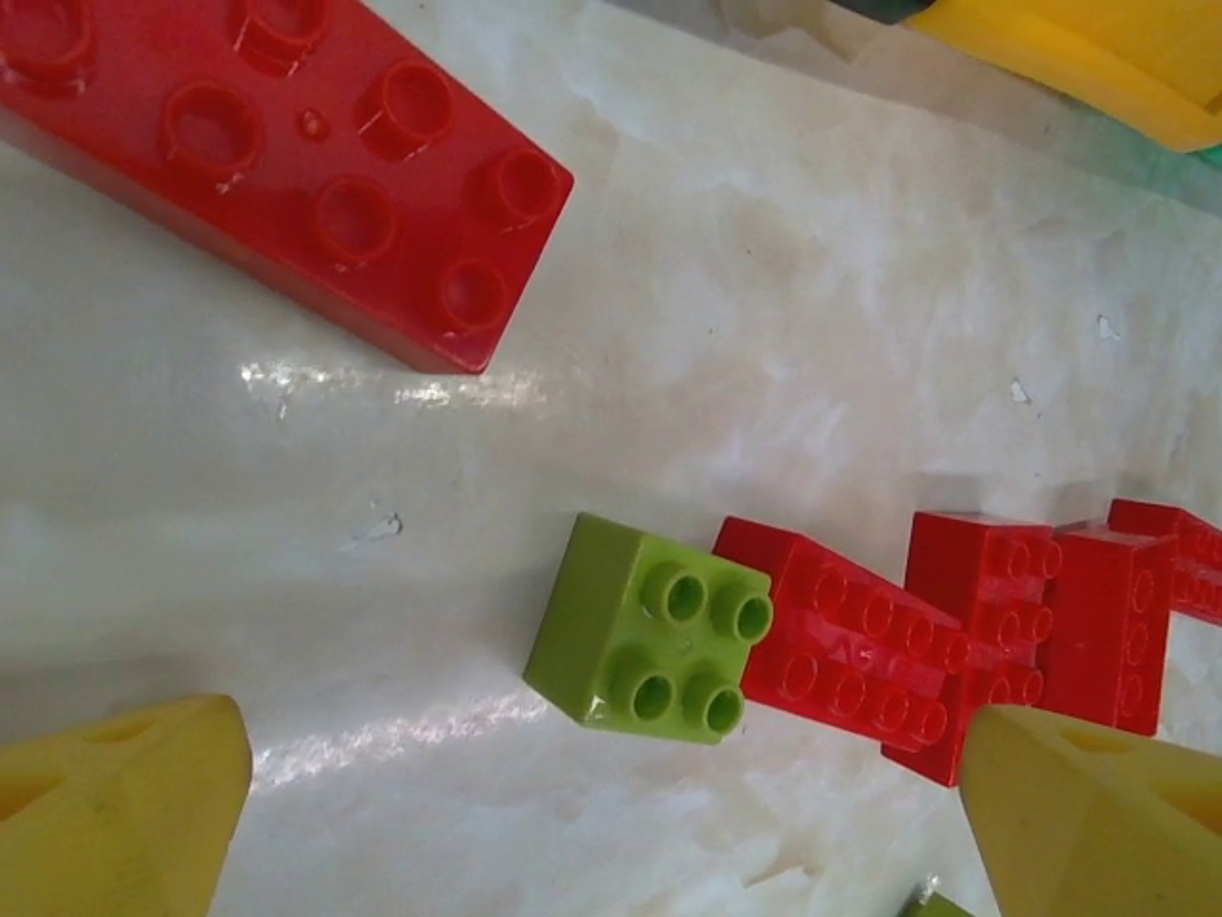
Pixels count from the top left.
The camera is 111 millimetres above the work surface.
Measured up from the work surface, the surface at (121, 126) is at 19 millimetres.
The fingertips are 37 millimetres off the work surface.
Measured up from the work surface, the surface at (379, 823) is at 0 millimetres.
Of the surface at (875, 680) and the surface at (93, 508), the surface at (93, 508) is lower.
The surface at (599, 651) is 17 millimetres above the work surface.
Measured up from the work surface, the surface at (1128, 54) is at 38 millimetres.
